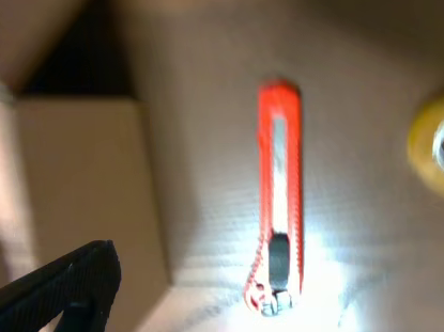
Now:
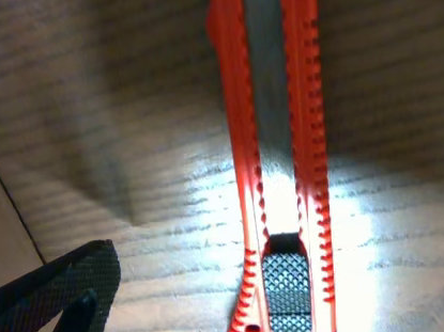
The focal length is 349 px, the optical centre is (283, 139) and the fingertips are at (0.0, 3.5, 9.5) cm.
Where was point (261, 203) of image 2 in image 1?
[270, 217]
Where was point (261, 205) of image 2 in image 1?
[270, 218]
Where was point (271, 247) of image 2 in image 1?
[273, 238]
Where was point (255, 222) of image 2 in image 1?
[267, 225]
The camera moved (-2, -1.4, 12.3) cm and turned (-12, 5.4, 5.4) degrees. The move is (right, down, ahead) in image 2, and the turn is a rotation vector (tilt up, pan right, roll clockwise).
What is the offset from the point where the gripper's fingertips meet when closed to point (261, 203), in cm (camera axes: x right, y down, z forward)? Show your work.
In image 1: (270, 217)
Lens distortion: small
Without the rotation = (270, 217) rotated by (12, -5.4, -5.4) degrees = (241, 145)
Disparity in y = 145 − 203 = -58 px
Pixels from centre = 145 − 139 = 6 px
Depth = (focal length × move down − pixels from centre × move ahead) / disparity = (349 × (-1.4) − 6 × 12.3) / (-58) = (-488.6 − 73.8) / (-58) = -562.4 / (-58) = 9.7 cm
Right of the camera = (x − centre x) × depth / focal length = (261 − 283) × 9.7 / 349 = -0.6 cm
Down from the camera = (y − centre y) × depth / focal length = (203 − 139) × 9.7 / 349 = 1.8 cm
From the fingertips = (right, down, depth) − fingertips = (-0.6, 1.8, 9.7) − (0.0, 3.5, 9.5) = (-0.6, -1.7, 0.2) cm
Between the fingers? maybe
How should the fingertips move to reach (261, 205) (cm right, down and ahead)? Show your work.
In image 1: (270, 218)
Lens distortion: small
Without the rotation = (270, 218) rotated by (12, -5.4, -5.4) degrees = (241, 146)
Disparity in y = 146 − 205 = -59 px
Pixels from centre = 146 − 139 = 7 px
Depth = (focal length × move down − pixels from centre × move ahead) / disparity = (349 × (-1.4) − 7 × 12.3) / (-59) = (-488.6 − 86.1) / (-59) = -574.7 / (-59) = 9.7 cm
Right of the camera = (x − centre x) × depth / focal length = (261 − 283) × 9.7 / 349 = -0.6 cm
Down from the camera = (y − centre y) × depth / focal length = (205 − 139) × 9.7 / 349 = 1.8 cm
From the fingertips = (right, down, depth) − fingertips = (-0.6, 1.8, 9.7) − (0.0, 3.5, 9.5) = (-0.6, -1.7, 0.2) cm
Between the fingers? maybe
